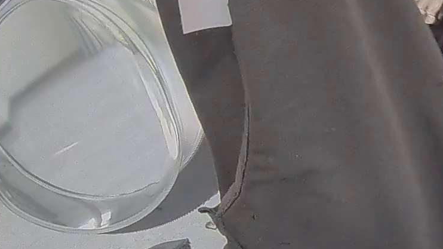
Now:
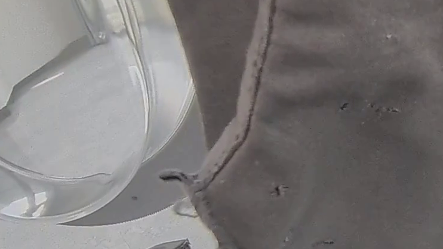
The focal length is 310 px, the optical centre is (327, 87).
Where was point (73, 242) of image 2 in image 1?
out of view
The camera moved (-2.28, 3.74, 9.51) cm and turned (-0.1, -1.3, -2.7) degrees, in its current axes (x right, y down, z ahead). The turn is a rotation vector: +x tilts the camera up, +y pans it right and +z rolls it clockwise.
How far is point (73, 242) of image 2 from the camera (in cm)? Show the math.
Match in image 1: out of view, so can't triangulate
Estimated depth ≈ 61.0 cm
